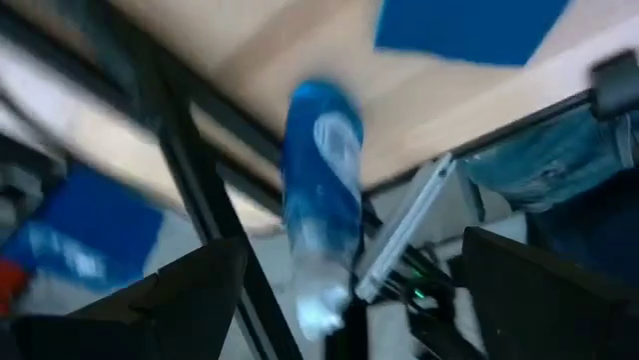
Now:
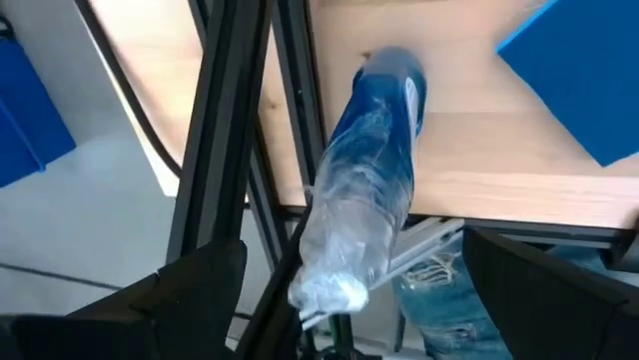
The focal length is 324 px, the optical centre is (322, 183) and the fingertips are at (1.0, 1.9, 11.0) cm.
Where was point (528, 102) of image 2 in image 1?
[427, 58]
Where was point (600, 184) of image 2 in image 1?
[535, 75]
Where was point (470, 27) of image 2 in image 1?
[350, 35]
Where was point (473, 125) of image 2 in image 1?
[405, 92]
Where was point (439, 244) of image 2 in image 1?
[439, 182]
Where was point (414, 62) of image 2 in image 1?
[325, 87]
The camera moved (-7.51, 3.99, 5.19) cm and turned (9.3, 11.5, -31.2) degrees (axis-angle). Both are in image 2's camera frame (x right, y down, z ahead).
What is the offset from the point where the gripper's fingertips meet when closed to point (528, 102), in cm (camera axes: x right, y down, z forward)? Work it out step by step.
Same point in image 1: (427, 58)
Lens distortion: small
Without the rotation = (427, 58) rotated by (-9.3, -11.5, 31.2) degrees = (390, 167)
Parallax in x = 390 - 528 = -138 px
Pixels from centre = 390 - 322 = 68 px
Depth = (focal length * move right - pixels from centre * move ahead) / parallax = (324 * (-7.51) - 68 * 5.19) / (-138) = (-2433.24 - 352.92) / (-138) = -2786.16 / (-138) = 20.2 cm
Right of the camera ≈ 13.1 cm
Down from the camera ≈ -5.1 cm
Offset = (right, down, depth) - fingertips = (13.1, -5.1, 20.2) - (1.0, 1.9, 11.0) = (12.1, -7.0, 9.2) cm
Between the fingers? no
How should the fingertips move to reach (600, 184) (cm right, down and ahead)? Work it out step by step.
Same point in image 1: (535, 75)
Lens distortion: small
Without the rotation = (535, 75) rotated by (-9.3, -11.5, 31.2) degrees = (460, 230)
Parallax in x = 460 - 600 = -140 px
Pixels from centre = 460 - 322 = 138 px
Depth = (focal length * move right - pixels from centre * move ahead) / parallax = (324 * (-7.51) - 138 * 5.19) / (-140) = (-2433.24 - 716.22) / (-140) = -3149.46 / (-140) = 22.5 cm
Right of the camera ≈ 19.6 cm
Down from the camera ≈ 0.0 cm
Offset = (right, down, depth) - fingertips = (19.6, 0.0, 22.5) - (1.0, 1.9, 11.0) = (18.6, -1.9, 11.5) cm
Between the fingers? no
